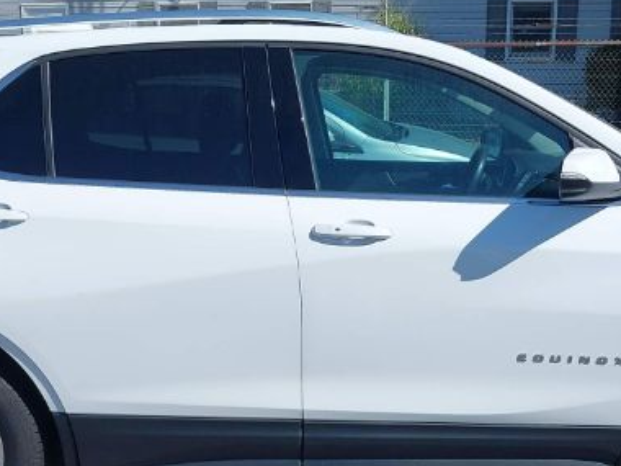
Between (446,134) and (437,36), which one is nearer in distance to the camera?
(446,134)

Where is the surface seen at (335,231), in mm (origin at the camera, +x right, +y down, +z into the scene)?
(84, -4, 4008)

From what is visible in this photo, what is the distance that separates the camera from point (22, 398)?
4.21m

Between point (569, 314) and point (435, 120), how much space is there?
38.9 inches

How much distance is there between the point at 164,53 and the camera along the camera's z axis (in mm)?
4307

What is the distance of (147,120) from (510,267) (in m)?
1.35

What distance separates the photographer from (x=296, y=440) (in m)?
4.14

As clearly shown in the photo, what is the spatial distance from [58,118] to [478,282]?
1.55 meters

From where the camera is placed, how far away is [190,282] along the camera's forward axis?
159 inches

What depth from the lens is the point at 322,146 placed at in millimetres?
4208

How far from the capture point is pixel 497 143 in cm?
425

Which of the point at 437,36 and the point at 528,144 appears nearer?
the point at 528,144

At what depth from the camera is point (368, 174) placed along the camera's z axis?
420cm

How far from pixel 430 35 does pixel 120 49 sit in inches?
770

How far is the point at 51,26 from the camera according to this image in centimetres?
443

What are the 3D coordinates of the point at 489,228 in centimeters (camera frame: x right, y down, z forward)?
(59, -2, 401)

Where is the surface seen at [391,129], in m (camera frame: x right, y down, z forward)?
(0.31, -0.39, 4.61)

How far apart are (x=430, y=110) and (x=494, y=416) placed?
1.17 metres

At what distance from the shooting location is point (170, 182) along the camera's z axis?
13.6 feet

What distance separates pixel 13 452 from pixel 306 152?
1.44m
